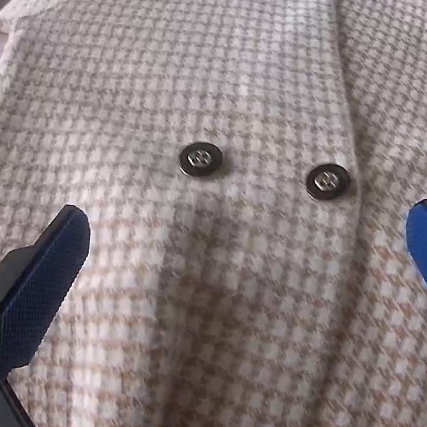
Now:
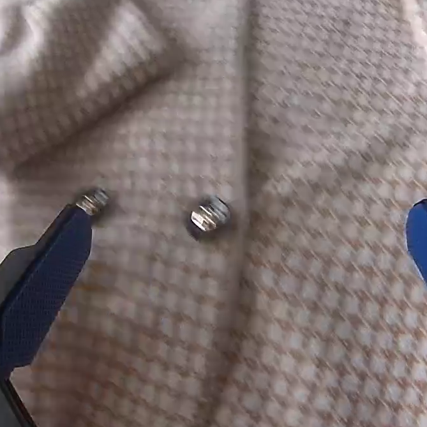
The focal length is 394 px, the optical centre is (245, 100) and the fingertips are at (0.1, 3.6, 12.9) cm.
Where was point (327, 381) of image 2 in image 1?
out of view
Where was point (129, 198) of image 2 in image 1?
[244, 156]
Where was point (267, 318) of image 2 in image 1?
[379, 276]
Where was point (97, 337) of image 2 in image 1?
[217, 293]
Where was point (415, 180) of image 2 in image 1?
out of view
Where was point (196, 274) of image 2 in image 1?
[320, 231]
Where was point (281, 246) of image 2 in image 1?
[389, 213]
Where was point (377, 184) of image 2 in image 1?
out of view
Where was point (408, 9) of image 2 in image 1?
out of view
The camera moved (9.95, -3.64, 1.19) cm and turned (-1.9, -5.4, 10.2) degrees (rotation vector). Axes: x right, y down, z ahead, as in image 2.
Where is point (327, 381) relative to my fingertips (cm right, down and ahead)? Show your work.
Same point in image 1: out of view, so can't triangulate
Depth ≈ 15.6 cm
Right of the camera ≈ 4.1 cm
Down from the camera ≈ 14.0 cm
From the fingertips = (right, down, depth) − fingertips = (4.1, 14.0, 15.6) − (0.1, 3.6, 12.9) = (4.0, 10.4, 2.7) cm
Would the fingertips close on that exact spot? no
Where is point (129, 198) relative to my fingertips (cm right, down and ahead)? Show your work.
Same point in image 1: (244, 156)
Lens distortion: small
Corrected for the turn = (244, 156) rotated by (1.9, 5.4, -10.2) degrees = (290, 139)
Disparity in x = 290 − 129 = 161 px
Pixels from centre = 290 − 245 = 45 px
Depth = (focal length × move right − pixels from centre × move ahead) / disparity = (394 × 9.95 − 45 × 1.19) / 161 = (3920.3 − 53.55) / 161 = 3866.75 / 161 = 24.0 cm
Right of the camera ≈ -7.4 cm
Down from the camera ≈ 6.3 cm
From the fingertips = (right, down, depth) − fingertips = (-7.4, 6.3, 24.0) − (0.1, 3.6, 12.9) = (-7.5, 2.7, 11.1) cm
Would the fingertips close on that exact spot? no
